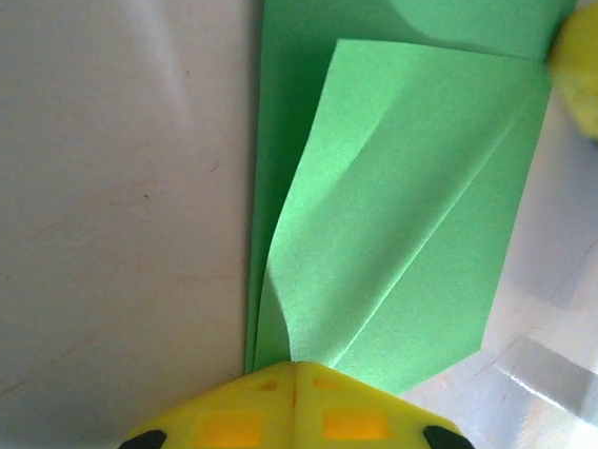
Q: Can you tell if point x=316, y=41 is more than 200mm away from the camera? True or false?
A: false
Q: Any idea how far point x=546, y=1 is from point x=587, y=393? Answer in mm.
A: 288
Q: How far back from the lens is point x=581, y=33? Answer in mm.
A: 104
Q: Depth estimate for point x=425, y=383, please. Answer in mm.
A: 133
